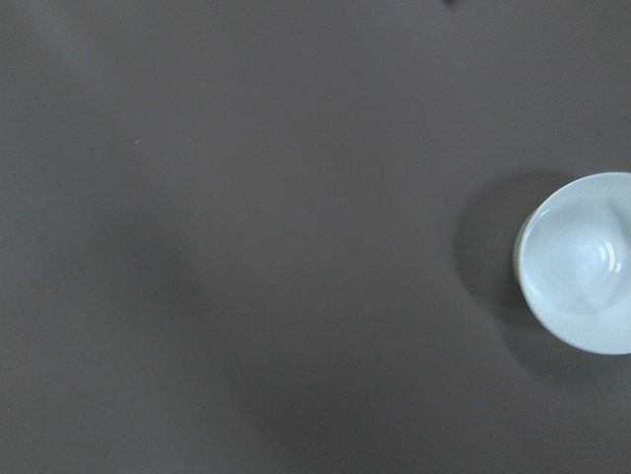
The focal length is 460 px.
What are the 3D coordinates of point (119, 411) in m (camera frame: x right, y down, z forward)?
(-0.167, 0.146, 0.391)

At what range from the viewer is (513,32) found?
13.30 inches

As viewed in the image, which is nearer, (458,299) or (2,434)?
(458,299)

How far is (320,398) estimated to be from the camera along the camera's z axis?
1.217ft

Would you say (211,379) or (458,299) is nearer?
(458,299)

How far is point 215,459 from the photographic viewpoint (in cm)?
38.4

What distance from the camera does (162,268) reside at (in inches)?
14.92

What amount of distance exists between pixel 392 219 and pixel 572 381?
0.184 metres

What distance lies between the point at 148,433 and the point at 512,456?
11.71 inches

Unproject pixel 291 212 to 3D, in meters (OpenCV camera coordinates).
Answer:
(-0.020, -0.021, 0.364)

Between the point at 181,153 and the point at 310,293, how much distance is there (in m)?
0.153

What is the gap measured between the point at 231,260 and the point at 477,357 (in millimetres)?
209

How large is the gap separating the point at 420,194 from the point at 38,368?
355 millimetres

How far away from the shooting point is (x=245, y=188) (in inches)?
14.45

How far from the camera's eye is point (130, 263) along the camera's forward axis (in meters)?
0.381

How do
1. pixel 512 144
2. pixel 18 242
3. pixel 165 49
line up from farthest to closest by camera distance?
pixel 18 242
pixel 165 49
pixel 512 144

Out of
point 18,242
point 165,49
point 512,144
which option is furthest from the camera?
point 18,242

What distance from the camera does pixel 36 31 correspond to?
37.6 centimetres

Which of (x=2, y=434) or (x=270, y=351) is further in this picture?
(x=2, y=434)

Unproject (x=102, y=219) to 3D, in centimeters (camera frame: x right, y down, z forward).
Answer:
(-17.8, -1.7, 38.1)

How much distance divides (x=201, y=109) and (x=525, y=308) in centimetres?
29.7

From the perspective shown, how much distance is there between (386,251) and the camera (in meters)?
0.358

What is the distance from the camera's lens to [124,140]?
1.229 feet
